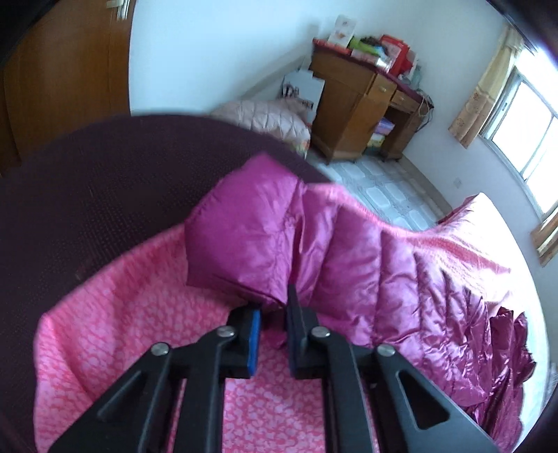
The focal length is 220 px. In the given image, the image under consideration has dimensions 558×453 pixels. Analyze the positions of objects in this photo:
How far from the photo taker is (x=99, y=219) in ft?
0.32

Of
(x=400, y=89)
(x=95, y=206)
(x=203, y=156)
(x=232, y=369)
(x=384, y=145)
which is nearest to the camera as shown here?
(x=232, y=369)

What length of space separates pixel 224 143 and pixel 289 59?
139.5cm

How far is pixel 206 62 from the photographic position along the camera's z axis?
838 millimetres

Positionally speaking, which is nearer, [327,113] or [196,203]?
[196,203]

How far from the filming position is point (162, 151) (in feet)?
0.47

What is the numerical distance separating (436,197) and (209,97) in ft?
6.76

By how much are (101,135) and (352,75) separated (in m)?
1.26

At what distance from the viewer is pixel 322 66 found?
1006 millimetres

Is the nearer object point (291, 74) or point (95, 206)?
point (95, 206)

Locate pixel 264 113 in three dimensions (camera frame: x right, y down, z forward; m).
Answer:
(-0.044, -0.688, 1.042)

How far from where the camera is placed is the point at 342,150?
1246 millimetres

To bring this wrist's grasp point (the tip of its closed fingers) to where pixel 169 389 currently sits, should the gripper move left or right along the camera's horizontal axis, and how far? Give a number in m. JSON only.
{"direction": "left", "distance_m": 0.033}

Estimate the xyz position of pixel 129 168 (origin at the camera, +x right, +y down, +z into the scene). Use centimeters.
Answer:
(-10.5, -5.1, 12.6)

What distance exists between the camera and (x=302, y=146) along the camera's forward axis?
115.3cm

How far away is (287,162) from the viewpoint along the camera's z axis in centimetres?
16.8

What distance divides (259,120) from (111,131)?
3.348 feet

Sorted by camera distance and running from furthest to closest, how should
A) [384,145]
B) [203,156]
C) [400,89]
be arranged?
[384,145] > [400,89] > [203,156]

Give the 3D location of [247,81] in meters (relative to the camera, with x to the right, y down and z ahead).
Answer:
(-0.153, -0.976, 1.072)

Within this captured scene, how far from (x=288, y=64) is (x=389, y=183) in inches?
45.49

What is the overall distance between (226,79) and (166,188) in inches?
50.33

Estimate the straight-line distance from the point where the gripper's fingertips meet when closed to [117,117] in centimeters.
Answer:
25.5

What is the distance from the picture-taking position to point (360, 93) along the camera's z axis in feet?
2.98

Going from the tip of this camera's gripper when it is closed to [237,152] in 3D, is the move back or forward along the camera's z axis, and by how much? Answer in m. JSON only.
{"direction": "forward", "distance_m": 0.031}

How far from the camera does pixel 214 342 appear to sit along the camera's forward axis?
0.07m

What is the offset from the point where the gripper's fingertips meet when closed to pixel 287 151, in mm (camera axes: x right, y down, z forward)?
(14, -113, 52)

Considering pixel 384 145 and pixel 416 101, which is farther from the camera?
pixel 384 145
